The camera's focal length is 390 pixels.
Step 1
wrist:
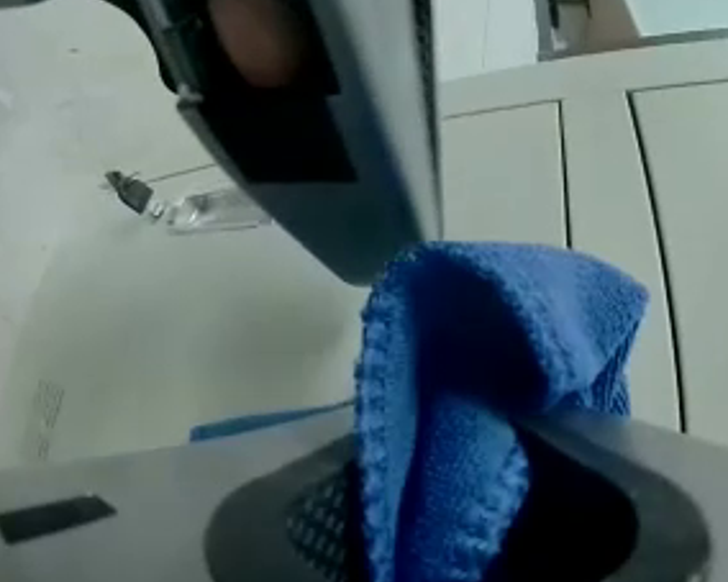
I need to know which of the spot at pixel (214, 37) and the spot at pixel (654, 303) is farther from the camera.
the spot at pixel (654, 303)
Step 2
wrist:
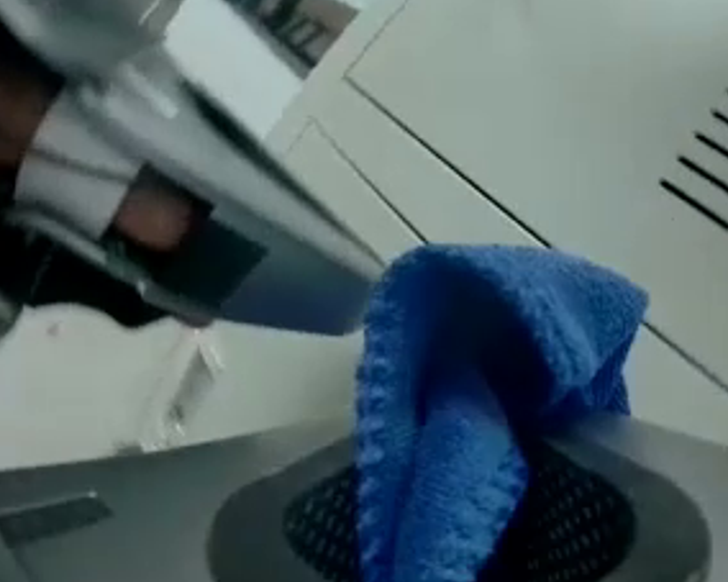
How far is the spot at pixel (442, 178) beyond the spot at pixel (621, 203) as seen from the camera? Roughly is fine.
~0.05 m
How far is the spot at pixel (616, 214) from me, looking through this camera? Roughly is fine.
~0.11 m
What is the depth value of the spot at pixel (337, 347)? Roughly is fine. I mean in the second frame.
~0.19 m
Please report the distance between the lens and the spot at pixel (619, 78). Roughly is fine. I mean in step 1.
~0.13 m
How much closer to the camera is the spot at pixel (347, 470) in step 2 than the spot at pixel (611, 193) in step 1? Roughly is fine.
0.04 m
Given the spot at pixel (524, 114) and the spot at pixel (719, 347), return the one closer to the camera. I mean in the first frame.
the spot at pixel (719, 347)
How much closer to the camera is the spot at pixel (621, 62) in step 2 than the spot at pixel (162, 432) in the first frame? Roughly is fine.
0.08 m
